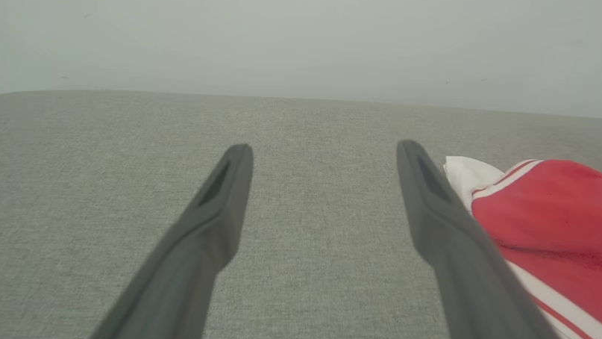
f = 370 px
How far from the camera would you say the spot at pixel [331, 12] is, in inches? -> Approximately 22.7 inches
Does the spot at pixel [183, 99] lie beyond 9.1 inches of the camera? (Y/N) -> Y
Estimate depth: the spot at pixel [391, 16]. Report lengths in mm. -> Approximately 577 millimetres
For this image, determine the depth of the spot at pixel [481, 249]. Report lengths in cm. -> Approximately 6.7 centimetres
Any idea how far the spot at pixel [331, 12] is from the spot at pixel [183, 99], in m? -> Approximately 0.280 metres
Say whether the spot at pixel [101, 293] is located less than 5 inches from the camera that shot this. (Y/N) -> N
